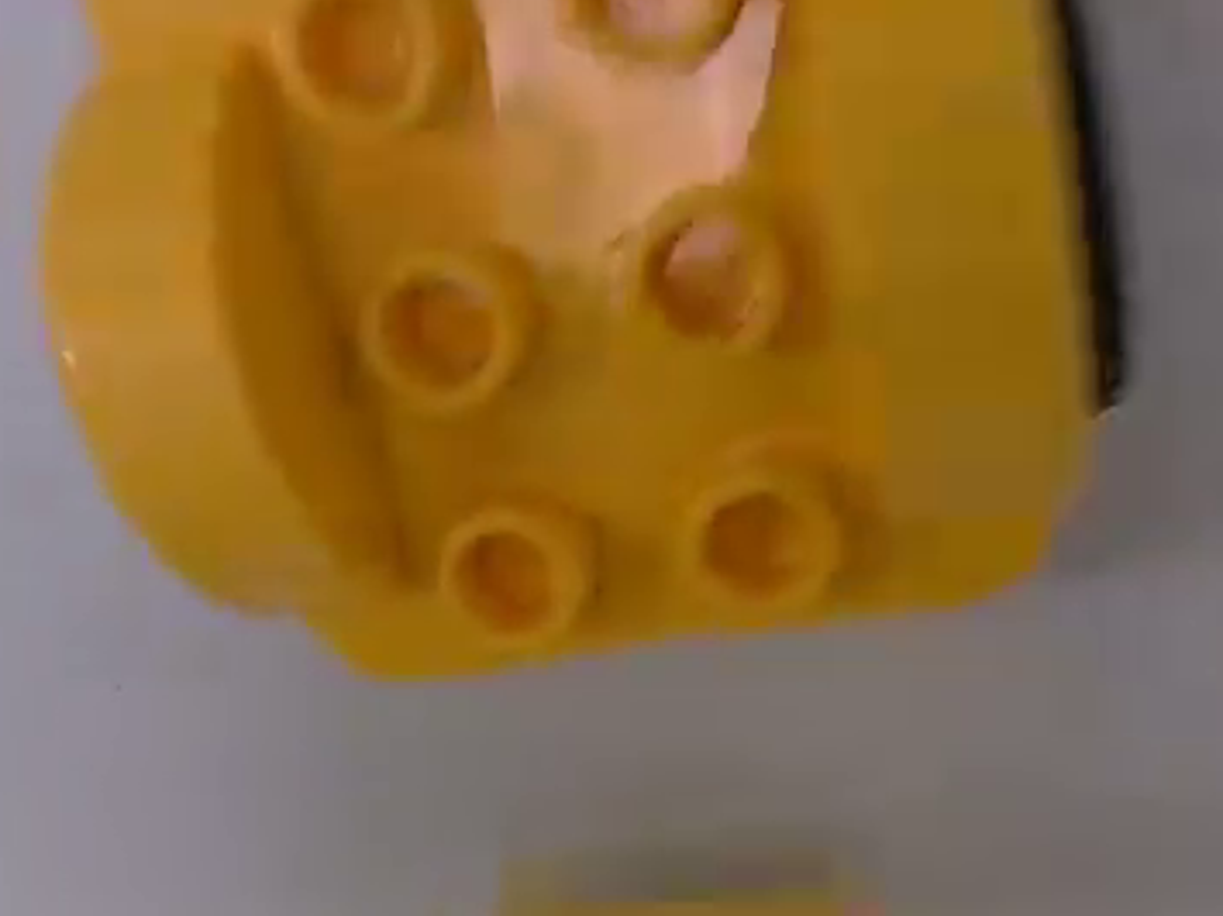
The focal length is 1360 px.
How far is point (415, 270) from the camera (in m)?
0.074
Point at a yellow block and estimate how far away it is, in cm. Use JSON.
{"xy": [563, 225], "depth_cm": 7.4}
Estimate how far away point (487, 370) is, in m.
0.076
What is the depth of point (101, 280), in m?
0.068
